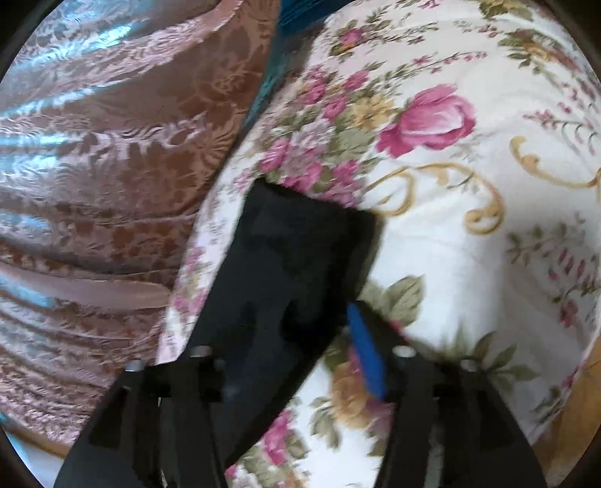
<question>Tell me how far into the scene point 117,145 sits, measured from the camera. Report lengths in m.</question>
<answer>0.279 m.</answer>
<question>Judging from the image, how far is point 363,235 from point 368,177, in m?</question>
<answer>Estimated: 0.045 m.</answer>
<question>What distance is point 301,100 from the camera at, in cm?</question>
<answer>Roughly 26.2 cm.</answer>
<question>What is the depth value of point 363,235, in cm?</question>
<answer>Maybe 12.7 cm.</answer>
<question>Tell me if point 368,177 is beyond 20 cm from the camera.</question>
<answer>No.</answer>
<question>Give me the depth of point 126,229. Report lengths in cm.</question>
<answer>41.4 cm from the camera.</answer>
